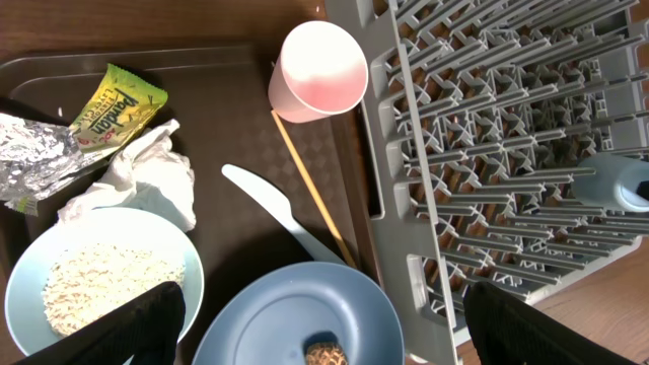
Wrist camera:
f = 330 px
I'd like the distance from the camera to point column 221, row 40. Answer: 12.3 inches
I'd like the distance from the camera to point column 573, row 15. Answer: 19.3 inches
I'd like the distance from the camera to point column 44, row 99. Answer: 10.0 inches
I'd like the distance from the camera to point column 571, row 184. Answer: 17.4 inches
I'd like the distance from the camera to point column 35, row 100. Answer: 9.9 inches
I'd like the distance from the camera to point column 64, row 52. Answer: 10.3 inches
